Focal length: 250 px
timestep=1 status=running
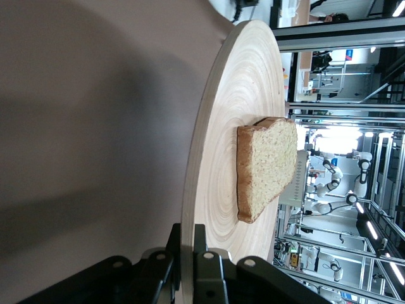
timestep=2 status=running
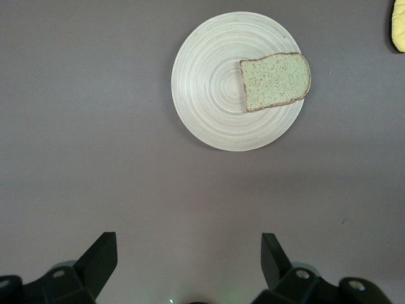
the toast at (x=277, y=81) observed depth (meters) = 0.54
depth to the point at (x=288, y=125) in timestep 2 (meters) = 0.57
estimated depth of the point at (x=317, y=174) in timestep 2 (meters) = 0.62
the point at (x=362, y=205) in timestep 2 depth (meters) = 0.63
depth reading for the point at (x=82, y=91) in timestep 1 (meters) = 0.22
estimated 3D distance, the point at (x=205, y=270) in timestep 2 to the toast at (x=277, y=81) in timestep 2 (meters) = 0.52
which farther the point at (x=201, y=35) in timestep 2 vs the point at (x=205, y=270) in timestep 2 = point at (x=205, y=270) in timestep 2
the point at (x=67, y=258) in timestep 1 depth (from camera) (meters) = 0.22
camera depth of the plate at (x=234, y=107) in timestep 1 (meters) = 0.24
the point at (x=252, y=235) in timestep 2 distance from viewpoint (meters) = 0.65
